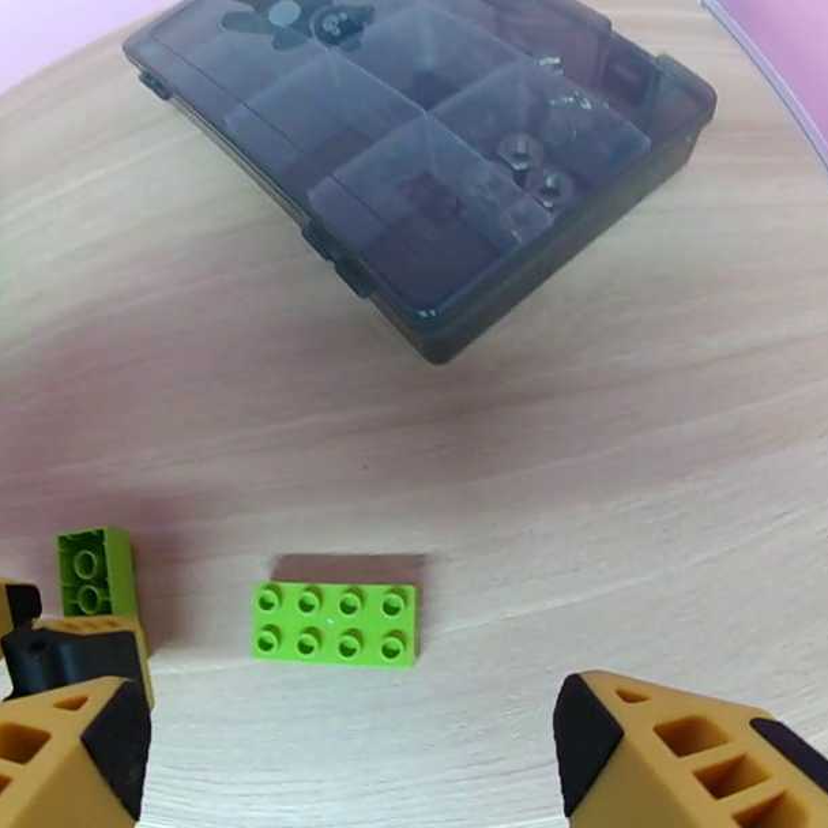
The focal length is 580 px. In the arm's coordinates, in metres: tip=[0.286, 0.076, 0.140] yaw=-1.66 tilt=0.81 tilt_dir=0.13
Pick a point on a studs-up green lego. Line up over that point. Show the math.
Studs-up green lego: pixel (337, 621)
Going straight down, the gripper lands at: (418, 655)
Gap right in the picture ~ -0.030 m
Gap up in the picture ~ 0.013 m
Picture right, in the arm's axes = (cos(yaw), sin(yaw)) = (cos(-1.66), sin(-1.66)) = (-0.089, -0.996)
Picture up, in the arm's axes = (-sin(yaw), cos(yaw)) = (0.996, -0.089)
Move = gap right * picture right + gap up * picture up = -0.030 * (-0.089, -0.996) + 0.013 * (0.996, -0.089) = (0.016, 0.029) m
New position = tip + move = (0.286, 0.076) + (0.016, 0.029) = (0.302, 0.105) m
Length of the move = sqrt(0.016**2 + 0.029**2) = 0.033 m
Lined up already (within 0.02 m)? 0.033 >= 0.02, so no
